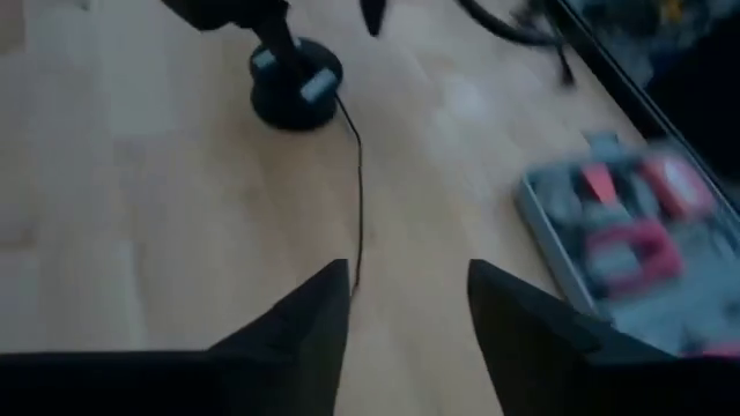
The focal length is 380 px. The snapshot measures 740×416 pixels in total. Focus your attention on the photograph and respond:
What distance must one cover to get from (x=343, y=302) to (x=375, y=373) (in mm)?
150

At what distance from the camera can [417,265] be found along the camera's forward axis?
0.26 m

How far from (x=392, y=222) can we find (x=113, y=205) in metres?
0.18

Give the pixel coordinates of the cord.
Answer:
(360, 173)

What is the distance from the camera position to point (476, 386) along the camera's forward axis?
0.23 m

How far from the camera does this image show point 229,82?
295 mm

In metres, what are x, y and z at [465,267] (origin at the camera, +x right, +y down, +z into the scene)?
(0.065, 0.041, 0.269)

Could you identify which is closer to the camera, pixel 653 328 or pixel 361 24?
pixel 653 328

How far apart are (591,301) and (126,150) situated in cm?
32.7

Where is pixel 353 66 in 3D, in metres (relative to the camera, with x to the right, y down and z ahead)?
(-0.019, -0.129, 0.337)

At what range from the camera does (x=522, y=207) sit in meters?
0.30

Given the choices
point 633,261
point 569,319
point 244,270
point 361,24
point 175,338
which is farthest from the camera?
point 361,24

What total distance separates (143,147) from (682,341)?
0.39 m

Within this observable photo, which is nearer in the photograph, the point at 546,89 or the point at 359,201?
the point at 359,201

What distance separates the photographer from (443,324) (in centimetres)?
24.6

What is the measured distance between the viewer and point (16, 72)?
0.837ft

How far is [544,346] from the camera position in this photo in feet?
0.22

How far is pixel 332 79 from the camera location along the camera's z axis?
0.900 ft
